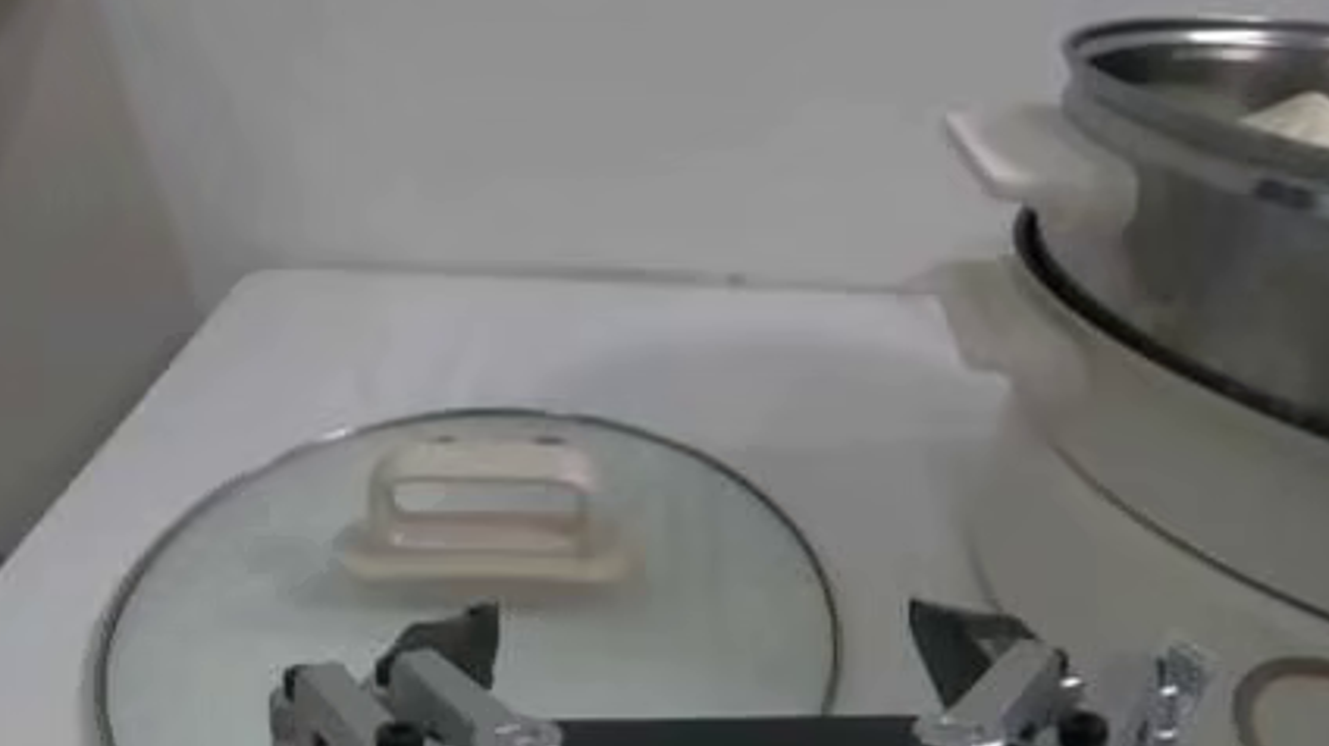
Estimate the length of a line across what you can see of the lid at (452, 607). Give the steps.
True size ~ 28.4 cm
Endpoints: (96, 706), (785, 515)
Size in pixels = sqrt((785 - 96)**2 + (706 - 515)**2) = 715 px
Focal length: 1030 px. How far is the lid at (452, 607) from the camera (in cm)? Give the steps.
Distance = focal length * true size / size in pixels = 1030 * 28.4 / 715 = 40.9 cm
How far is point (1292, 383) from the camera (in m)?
0.281
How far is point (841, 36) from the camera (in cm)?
64.1
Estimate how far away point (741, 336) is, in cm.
64.3
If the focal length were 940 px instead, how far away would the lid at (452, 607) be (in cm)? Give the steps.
Distance = focal length * true size / size in pixels = 940 * 28.4 / 715 = 37.3 cm
